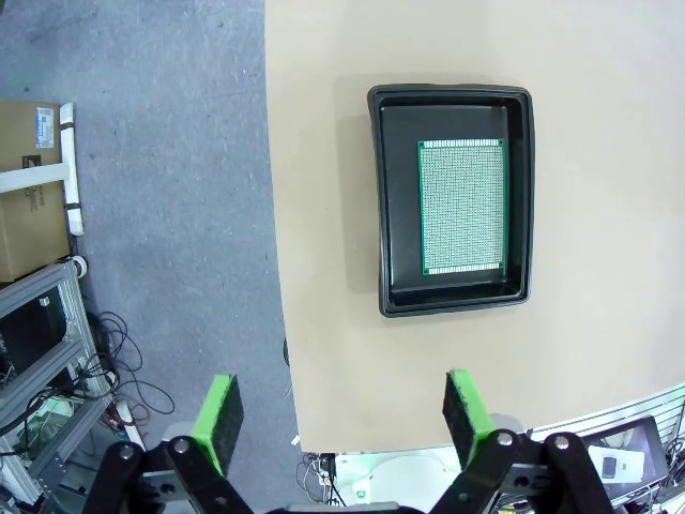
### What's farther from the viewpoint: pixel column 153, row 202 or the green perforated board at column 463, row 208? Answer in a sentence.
In terms of distance to the camera, between pixel column 153, row 202 and the green perforated board at column 463, row 208 the larger belongs to pixel column 153, row 202.

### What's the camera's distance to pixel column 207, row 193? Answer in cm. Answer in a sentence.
In camera coordinates, pixel column 207, row 193 has a depth of 119.2cm.

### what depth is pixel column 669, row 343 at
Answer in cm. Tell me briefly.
Pixel column 669, row 343 is at a depth of 38.0cm.

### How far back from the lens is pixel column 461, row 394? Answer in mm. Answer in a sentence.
In this image, the depth of pixel column 461, row 394 is roughly 115mm.

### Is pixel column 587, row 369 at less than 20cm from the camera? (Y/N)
N

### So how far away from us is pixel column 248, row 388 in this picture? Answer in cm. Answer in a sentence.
From where the picture was taken, pixel column 248, row 388 is about 141.1cm away.

